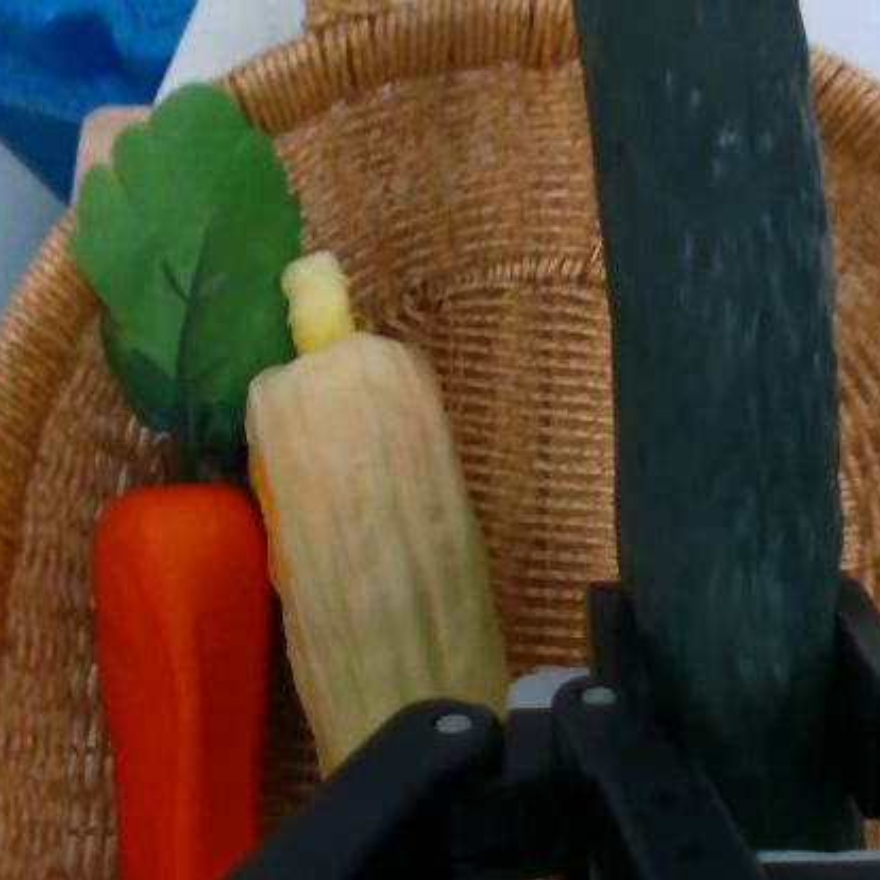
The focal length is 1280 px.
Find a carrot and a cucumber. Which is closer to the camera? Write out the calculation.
Carrot: pixel (179, 681), depth ≈ 31.2 cm
Cucumber: pixel (721, 426), depth ≈ 15.7 cm
Compare the depths: 15.7 < 31.2
Closer: cucumber
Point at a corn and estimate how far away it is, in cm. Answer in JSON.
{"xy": [375, 553], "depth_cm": 30.3}
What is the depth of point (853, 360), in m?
0.351
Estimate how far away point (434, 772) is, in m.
0.134
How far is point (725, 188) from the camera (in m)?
0.153
